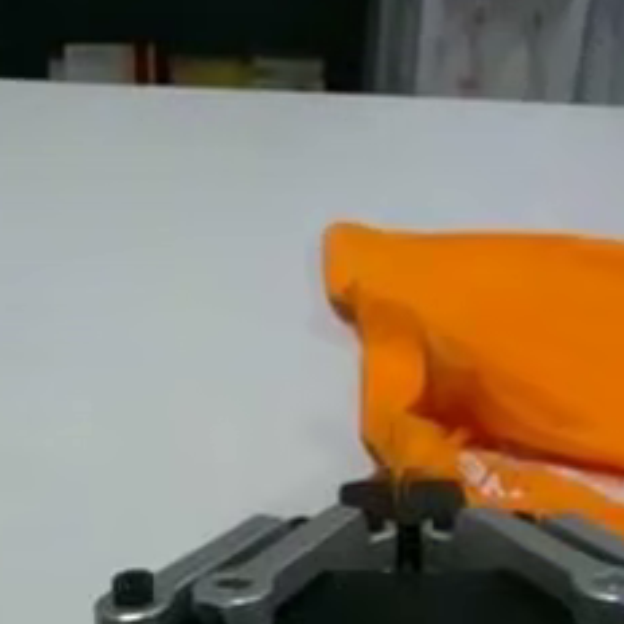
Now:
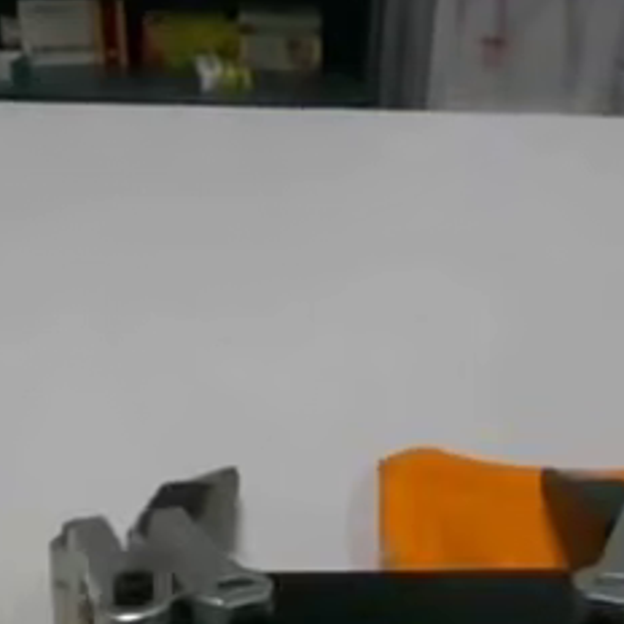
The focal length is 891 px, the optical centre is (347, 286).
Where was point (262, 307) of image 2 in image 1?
[263, 181]
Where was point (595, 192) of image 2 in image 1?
[480, 138]
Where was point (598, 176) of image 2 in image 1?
[485, 131]
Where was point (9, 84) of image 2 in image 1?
hidden
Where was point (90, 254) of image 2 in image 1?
[161, 157]
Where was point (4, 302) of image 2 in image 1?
[115, 175]
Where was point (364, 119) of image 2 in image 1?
[336, 99]
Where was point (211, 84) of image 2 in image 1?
hidden
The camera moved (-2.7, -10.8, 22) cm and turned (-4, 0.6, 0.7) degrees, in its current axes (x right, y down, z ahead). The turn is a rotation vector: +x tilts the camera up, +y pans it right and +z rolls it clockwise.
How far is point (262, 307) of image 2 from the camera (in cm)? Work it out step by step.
Same point in image 1: (263, 181)
Lens distortion: small
Corrected for the turn = (263, 181) rotated by (4, -0.6, -0.7) degrees = (251, 118)
Shift in y = 118 - 307 = -189 px
Pixels from centre = 118 - 286 = -168 px
Depth = (focal length × move down - pixels from centre × move ahead) / shift = (891 × (-10.8) - (-168) × 22) / (-189) = (-9622.8 - (-3696)) / (-189) = -5926.8 / (-189) = 31.4 cm
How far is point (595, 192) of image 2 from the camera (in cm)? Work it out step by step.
Same point in image 1: (480, 138)
Lens distortion: small
Corrected for the turn = (480, 138) rotated by (4, -0.6, -0.7) degrees = (470, 72)
Shift in x = 470 - 595 = -125 px
Pixels from centre = 470 - 347 = 123 px
Depth = (focal length × move right - pixels from centre × move ahead) / shift = (891 × (-2.7) - 123 × 22) / (-125) = (-2405.7 - 2706) / (-125) = -5111.7 / (-125) = 40.9 cm
